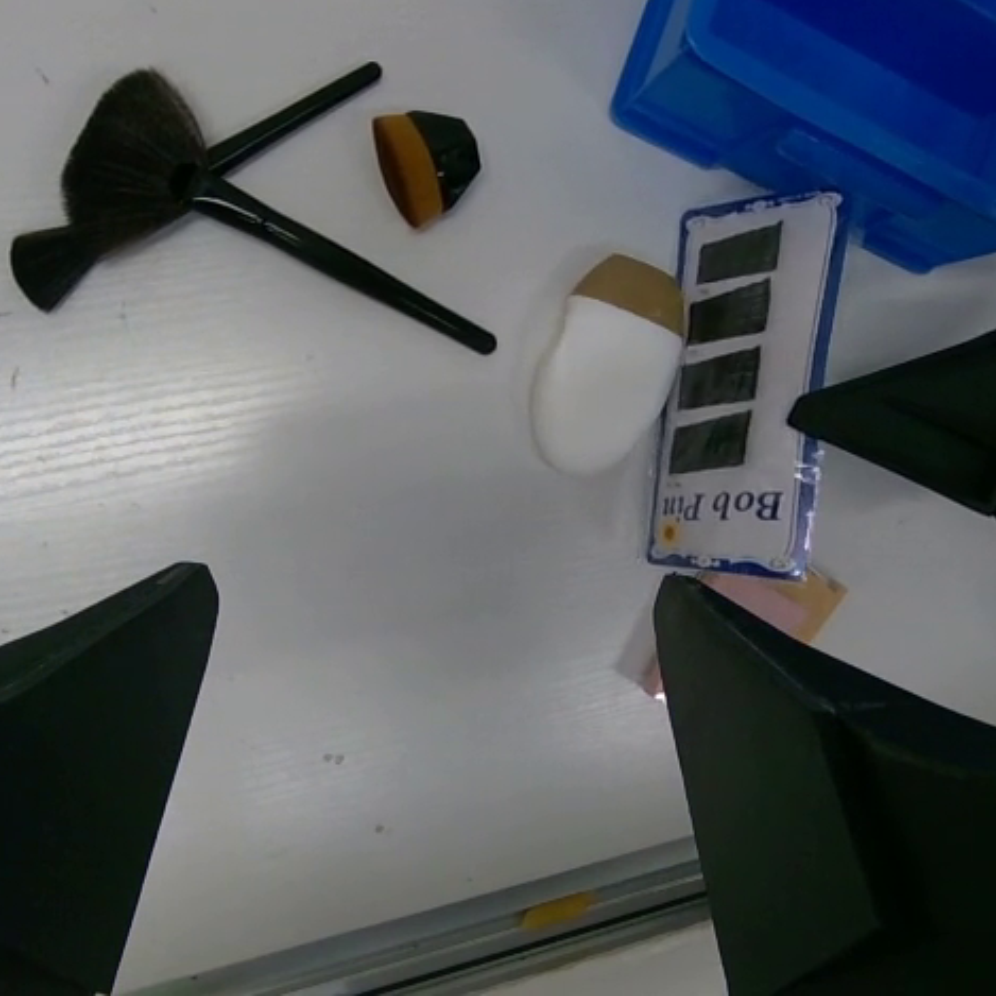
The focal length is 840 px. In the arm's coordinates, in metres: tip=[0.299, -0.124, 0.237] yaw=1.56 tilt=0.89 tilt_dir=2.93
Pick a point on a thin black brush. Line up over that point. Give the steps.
Thin black brush: pixel (49, 262)
Going straight down, the gripper lands at: (332, 522)
Offset right in the picture ≈ -0.113 m
Offset up in the picture ≈ 0.105 m
Picture right, in the arm's axes = (cos(yaw), sin(yaw)) = (cos(1.56), sin(1.56)) = (0.011, 1.000)
Picture up, in the arm's axes = (-sin(yaw), cos(yaw)) = (-1.000, 0.011)
Move = offset right × picture right + offset up × picture up = -0.113 × (0.011, 1.000) + 0.105 × (-1.000, 0.011) = (-0.106, -0.112) m
Goal = tip + move = (0.299, -0.124) + (-0.106, -0.112) = (0.193, -0.236) m
Distance to move = √((-0.106)² + (-0.112)²) = 0.154 m
Lined up to begin with (within 0.02 m)? 0.154 ≥ 0.02, so no
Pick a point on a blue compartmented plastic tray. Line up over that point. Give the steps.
Blue compartmented plastic tray: pixel (960, 102)
Going straight down, the gripper lands at: (332, 522)
Offset right in the picture ≈ 0.311 m
Offset up in the picture ≈ 0.211 m
Picture right, in the arm's axes = (cos(yaw), sin(yaw)) = (cos(1.56), sin(1.56)) = (0.011, 1.000)
Picture up, in the arm's axes = (-sin(yaw), cos(yaw)) = (-1.000, 0.011)
Move = offset right × picture right + offset up × picture up = 0.311 × (0.011, 1.000) + 0.211 × (-1.000, 0.011) = (-0.208, 0.313) m
Goal = tip + move = (0.299, -0.124) + (-0.208, 0.313) = (0.091, 0.189) m
Distance to move = √((-0.208)² + 0.313²) = 0.376 m
Lined up to begin with (within 0.02 m)? 0.376 ≥ 0.02, so no
